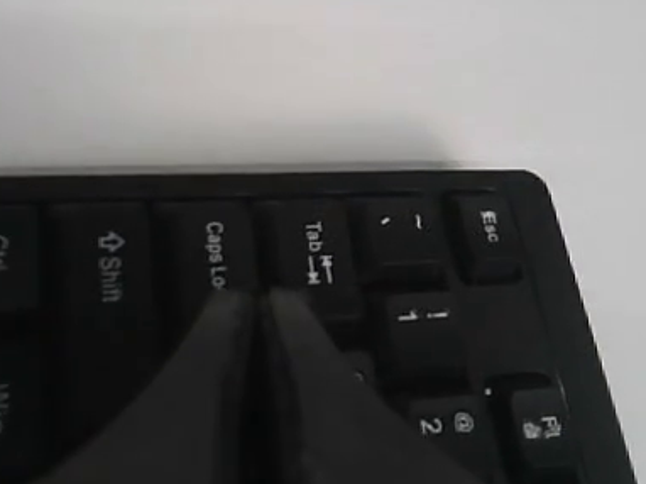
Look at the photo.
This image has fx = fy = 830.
measured depth of the point at (49, 187): 5.6 inches
distance camera to the point at (536, 68): 8.6 inches
closest between the point at (122, 131) and the point at (477, 82): The point at (122, 131)
